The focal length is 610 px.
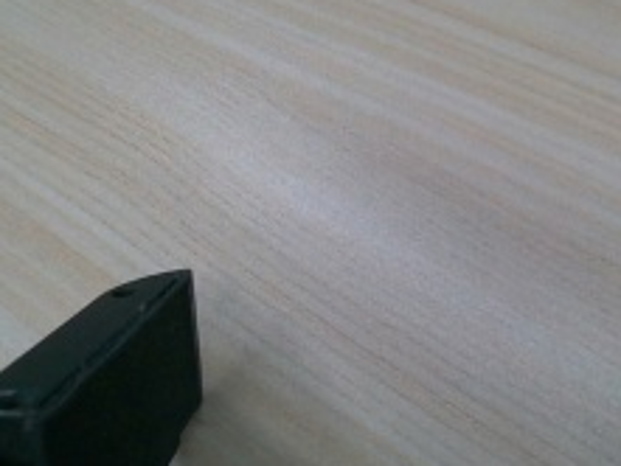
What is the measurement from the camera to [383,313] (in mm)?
107

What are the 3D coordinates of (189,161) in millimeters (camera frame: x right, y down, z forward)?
(-24, -14, 130)

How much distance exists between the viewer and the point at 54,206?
0.129m

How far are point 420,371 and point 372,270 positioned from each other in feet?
0.068

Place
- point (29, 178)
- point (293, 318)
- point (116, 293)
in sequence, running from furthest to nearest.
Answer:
point (29, 178)
point (293, 318)
point (116, 293)

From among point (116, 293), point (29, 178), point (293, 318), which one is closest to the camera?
point (116, 293)

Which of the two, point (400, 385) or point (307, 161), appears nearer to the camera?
point (400, 385)

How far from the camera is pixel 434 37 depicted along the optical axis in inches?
5.38

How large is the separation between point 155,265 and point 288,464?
0.147ft

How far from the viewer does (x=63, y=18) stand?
0.156 metres

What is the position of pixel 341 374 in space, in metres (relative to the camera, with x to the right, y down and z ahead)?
(0.005, 0.024, 0.103)

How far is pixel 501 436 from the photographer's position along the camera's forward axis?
0.308 feet

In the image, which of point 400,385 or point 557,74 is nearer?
point 400,385

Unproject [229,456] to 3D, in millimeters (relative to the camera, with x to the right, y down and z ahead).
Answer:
(-13, 36, 100)

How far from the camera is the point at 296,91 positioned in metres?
0.135

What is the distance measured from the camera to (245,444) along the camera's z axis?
0.101m

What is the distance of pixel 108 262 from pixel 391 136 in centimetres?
6.0

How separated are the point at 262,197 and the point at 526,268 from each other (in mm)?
52

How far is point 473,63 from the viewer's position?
0.132m

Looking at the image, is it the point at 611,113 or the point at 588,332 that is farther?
the point at 611,113

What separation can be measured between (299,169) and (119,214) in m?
0.036

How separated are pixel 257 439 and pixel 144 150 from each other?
0.065 m

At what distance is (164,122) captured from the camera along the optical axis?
13.6cm
